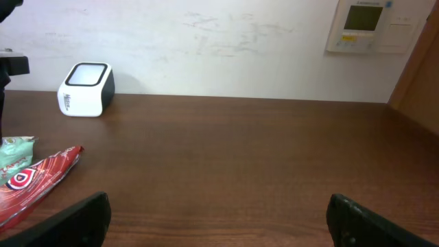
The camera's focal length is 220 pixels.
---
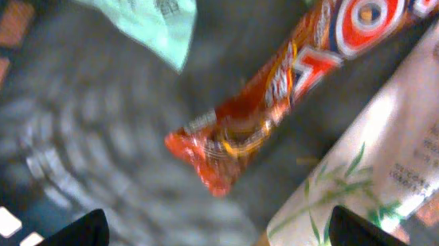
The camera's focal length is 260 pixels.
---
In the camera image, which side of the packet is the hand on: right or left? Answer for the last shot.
Left

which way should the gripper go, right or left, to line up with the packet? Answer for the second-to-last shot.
Left

